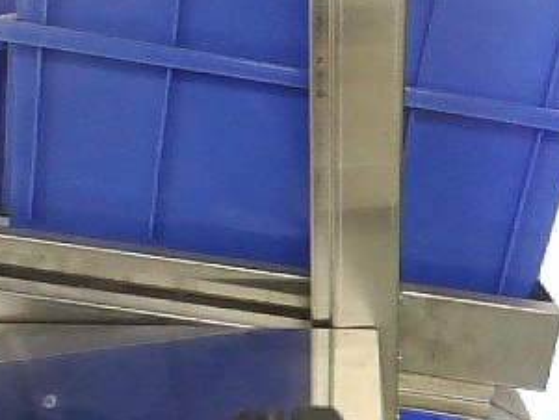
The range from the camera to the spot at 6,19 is 69.8 cm.
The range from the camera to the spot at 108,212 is 74.6 cm.
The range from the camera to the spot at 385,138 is 61.6 cm.
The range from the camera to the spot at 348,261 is 64.4 cm.
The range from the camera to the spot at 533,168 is 71.3 cm.
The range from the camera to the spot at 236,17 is 69.6 cm.
